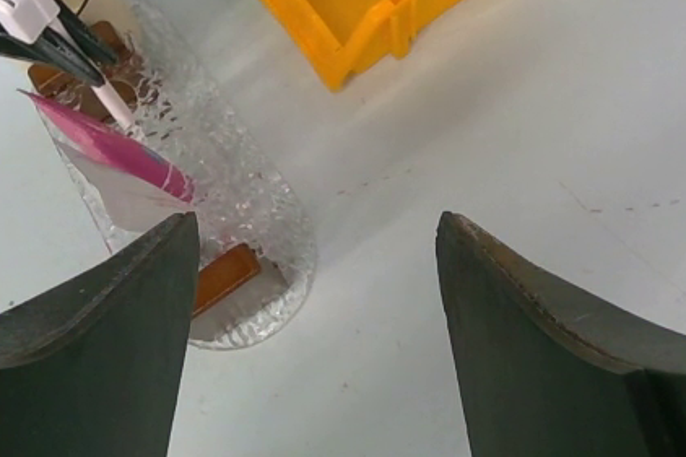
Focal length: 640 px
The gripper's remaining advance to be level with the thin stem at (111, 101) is 158 mm.
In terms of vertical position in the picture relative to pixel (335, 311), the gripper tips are further up.
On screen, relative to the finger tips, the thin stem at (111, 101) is higher.
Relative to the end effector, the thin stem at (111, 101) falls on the left.
